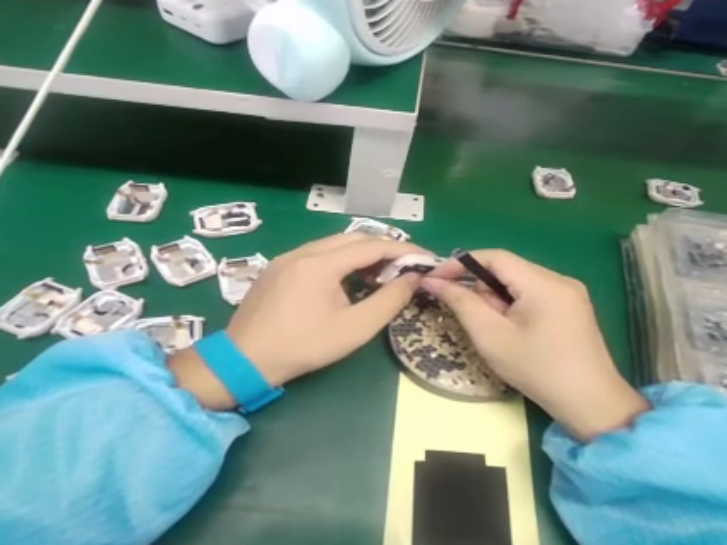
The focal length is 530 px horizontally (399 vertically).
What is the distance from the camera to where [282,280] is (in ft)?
0.993

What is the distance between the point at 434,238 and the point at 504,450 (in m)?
0.589

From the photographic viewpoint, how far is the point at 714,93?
711 mm

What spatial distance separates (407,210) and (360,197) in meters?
0.054

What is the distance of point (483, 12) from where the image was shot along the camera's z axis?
664 mm

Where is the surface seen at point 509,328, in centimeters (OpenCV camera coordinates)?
(8.1, 4.0, 29.6)

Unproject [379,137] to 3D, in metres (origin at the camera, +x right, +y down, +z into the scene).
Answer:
(0.011, -0.124, 0.358)

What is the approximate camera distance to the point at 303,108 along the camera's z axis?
1.066 feet

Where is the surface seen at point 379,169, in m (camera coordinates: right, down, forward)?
(0.013, -0.103, 0.390)

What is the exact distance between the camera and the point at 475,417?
345mm

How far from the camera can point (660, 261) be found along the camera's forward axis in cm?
38.4

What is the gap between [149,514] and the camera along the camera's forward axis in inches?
10.37

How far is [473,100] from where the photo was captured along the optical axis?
0.756 metres

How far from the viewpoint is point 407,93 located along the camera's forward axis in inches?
13.48
